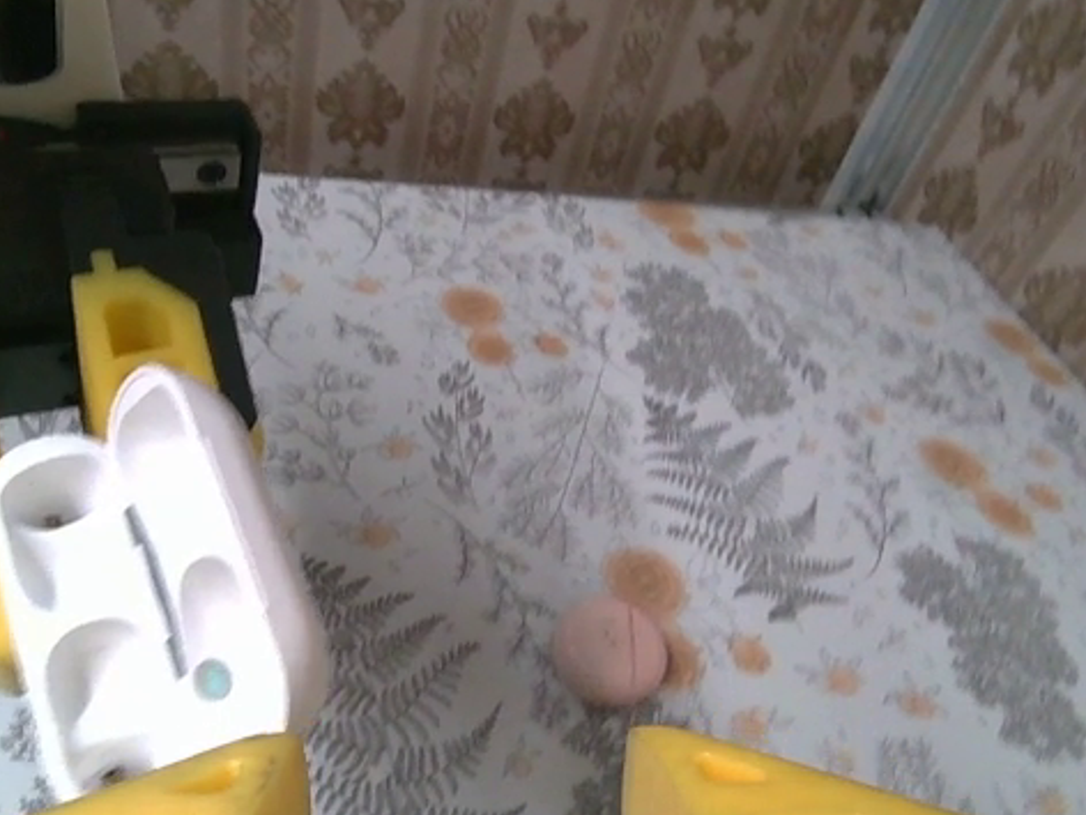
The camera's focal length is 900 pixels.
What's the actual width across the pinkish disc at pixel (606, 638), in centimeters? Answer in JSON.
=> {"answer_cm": 5}
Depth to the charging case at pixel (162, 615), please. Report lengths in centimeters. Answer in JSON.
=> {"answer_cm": 13}
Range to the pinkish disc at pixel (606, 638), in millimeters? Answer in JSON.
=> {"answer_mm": 379}
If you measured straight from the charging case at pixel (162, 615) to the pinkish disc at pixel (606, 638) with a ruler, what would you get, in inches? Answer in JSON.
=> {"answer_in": 11}
